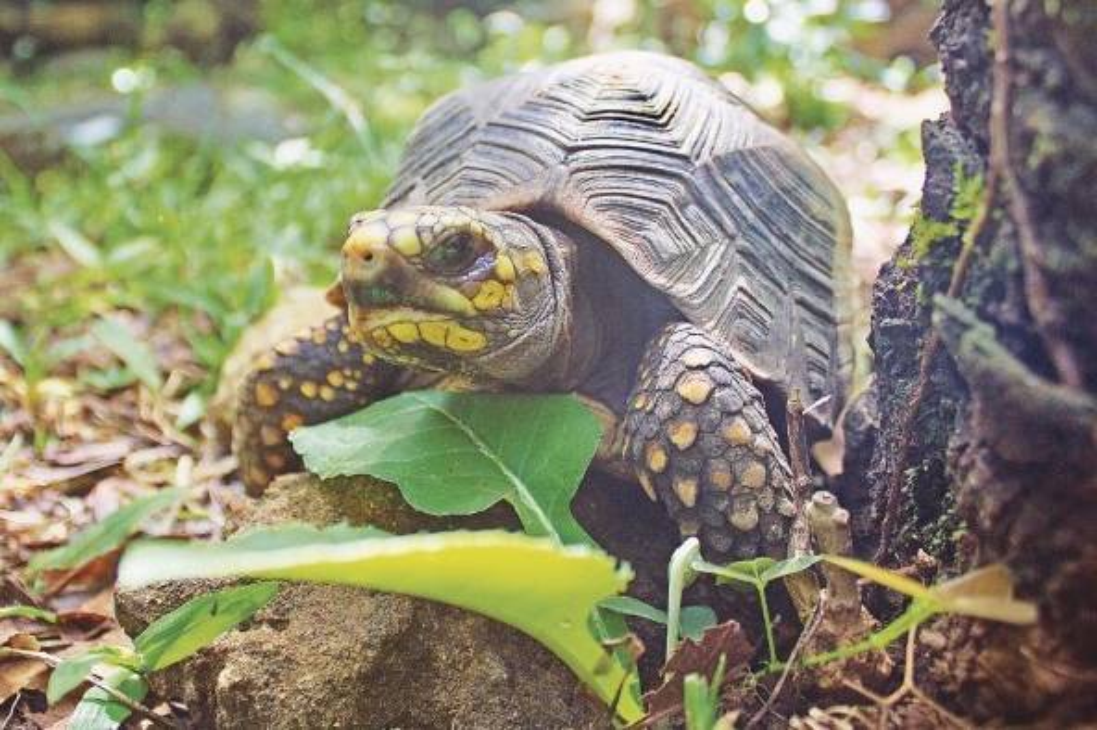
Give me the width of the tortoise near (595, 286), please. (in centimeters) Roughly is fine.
21 centimeters
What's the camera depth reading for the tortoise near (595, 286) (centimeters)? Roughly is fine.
71 centimeters
